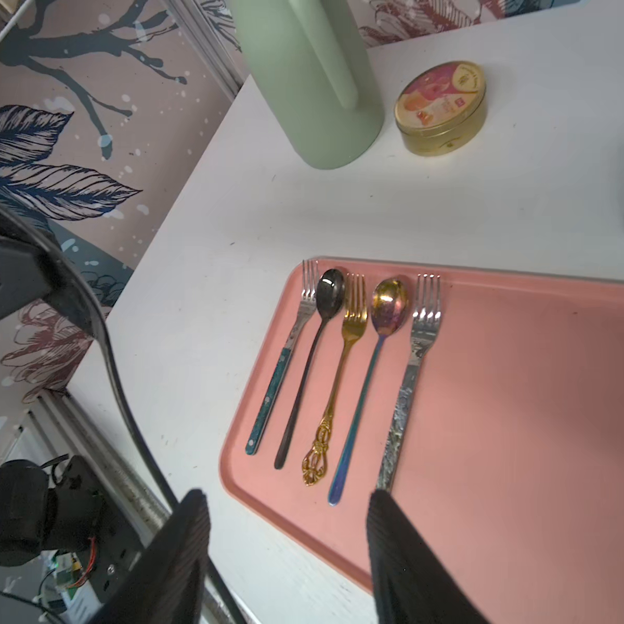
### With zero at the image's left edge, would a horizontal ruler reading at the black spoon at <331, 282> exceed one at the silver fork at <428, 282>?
no

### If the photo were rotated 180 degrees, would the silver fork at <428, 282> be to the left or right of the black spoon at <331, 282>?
left

